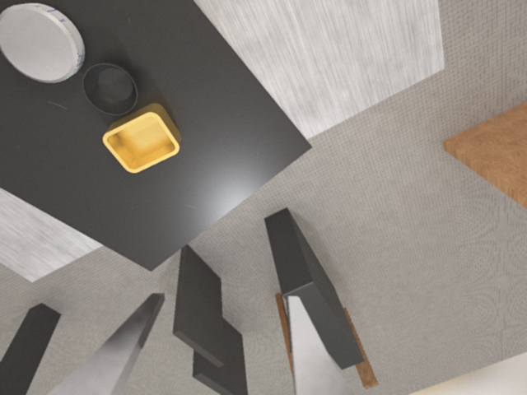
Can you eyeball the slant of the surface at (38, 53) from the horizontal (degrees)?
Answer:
around 0°
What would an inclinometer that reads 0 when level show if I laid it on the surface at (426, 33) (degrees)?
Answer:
around 0°
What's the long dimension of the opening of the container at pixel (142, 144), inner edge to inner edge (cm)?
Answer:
around 8.0 cm
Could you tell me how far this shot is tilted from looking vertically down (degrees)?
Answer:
around 36°
